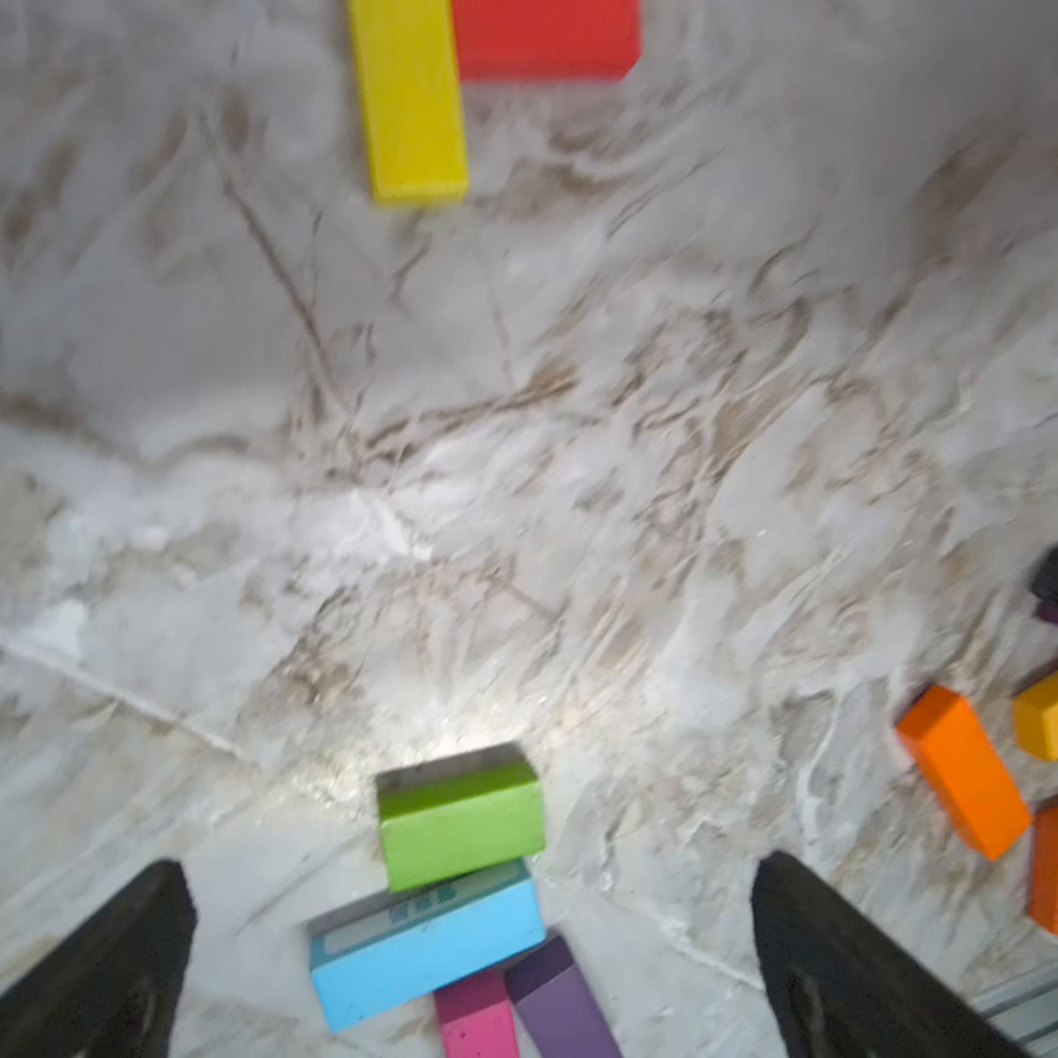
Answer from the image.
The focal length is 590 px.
Query: Tell me the actual length of the green block at column 461, row 824. I need it in cm.
Result: 5.9
Query: Estimate the true distance between the yellow block at column 403, row 60 and the green block at column 461, row 824. I need it in cm.
Result: 23.0
Query: which one closer to camera, the yellow block at column 403, row 60 or the white label?
Result: yellow block
